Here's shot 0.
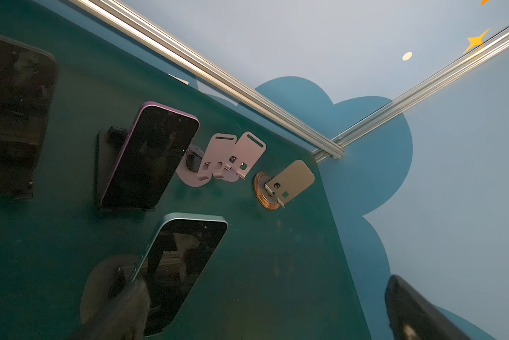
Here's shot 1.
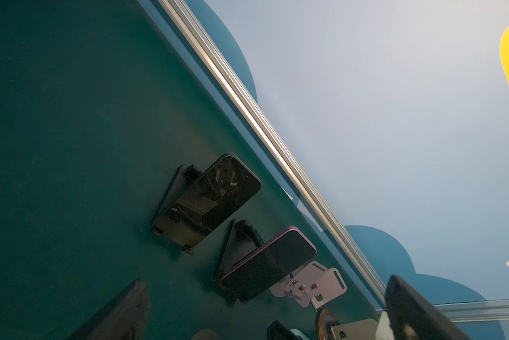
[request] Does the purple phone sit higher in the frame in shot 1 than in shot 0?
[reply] no
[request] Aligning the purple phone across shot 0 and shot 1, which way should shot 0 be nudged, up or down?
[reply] down
